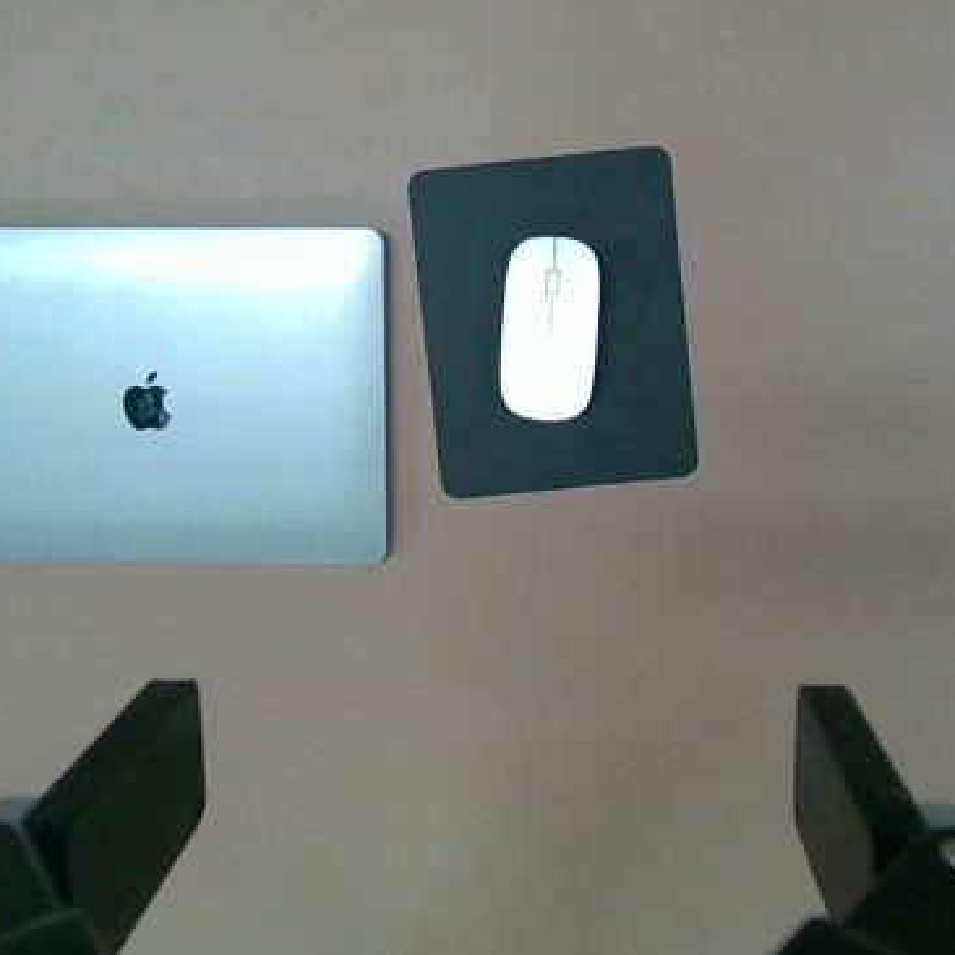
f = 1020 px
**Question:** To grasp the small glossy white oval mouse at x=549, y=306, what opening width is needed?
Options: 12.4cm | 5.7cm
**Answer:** 5.7cm

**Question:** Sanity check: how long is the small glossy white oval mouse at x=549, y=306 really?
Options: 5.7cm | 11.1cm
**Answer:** 11.1cm

